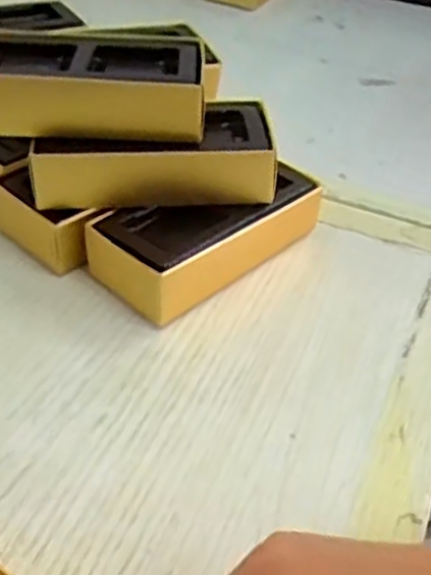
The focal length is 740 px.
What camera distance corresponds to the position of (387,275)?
39.2 centimetres

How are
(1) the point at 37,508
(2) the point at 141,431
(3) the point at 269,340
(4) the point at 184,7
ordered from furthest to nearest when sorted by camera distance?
(4) the point at 184,7 → (3) the point at 269,340 → (2) the point at 141,431 → (1) the point at 37,508

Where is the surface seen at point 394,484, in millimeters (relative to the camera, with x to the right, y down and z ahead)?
(70, 76, 296)

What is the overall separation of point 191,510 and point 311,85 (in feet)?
1.20

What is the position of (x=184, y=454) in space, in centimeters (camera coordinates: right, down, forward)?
(-1.2, 6.5, 30.1)

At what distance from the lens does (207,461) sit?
300mm

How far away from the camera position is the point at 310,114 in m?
0.51

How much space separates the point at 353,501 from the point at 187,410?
76 millimetres

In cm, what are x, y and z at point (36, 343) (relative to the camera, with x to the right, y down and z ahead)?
(-8.0, 2.5, 34.1)

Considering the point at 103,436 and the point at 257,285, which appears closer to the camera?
the point at 103,436

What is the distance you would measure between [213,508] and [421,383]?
0.371 ft

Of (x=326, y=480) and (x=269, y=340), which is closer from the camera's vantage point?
(x=326, y=480)

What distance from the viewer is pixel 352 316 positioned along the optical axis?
0.36 metres

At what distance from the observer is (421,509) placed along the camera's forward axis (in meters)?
0.29

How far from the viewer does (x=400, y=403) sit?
0.33 metres

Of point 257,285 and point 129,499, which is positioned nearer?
point 129,499

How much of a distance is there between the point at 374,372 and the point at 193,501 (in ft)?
0.35

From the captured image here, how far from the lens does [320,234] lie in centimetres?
41.2

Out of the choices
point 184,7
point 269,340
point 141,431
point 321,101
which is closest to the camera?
point 141,431

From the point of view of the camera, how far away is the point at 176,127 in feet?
1.15

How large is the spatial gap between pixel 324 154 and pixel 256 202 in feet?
0.42

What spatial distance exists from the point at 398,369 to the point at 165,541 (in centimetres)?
13.3

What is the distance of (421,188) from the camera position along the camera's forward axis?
0.45 m
